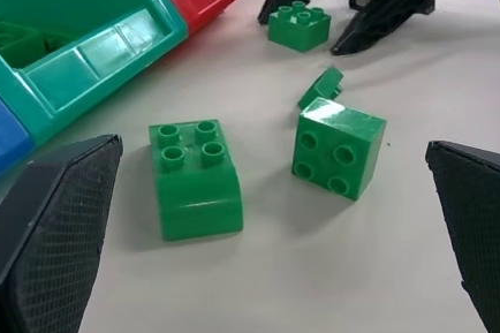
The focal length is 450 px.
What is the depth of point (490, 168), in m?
0.078
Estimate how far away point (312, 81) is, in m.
0.272
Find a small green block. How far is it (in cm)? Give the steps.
Location: (298, 28)
Edges: (269, 16), (327, 35)
Size in pixels = sqrt((327 - 269)^2 + (35 - 16)^2) = 61 px
Actual size ≈ 4.3 cm
Depth = focal length * actual size / size in pixels = 450 * 4.3 / 61 = 31.7 cm
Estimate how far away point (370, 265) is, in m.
0.163
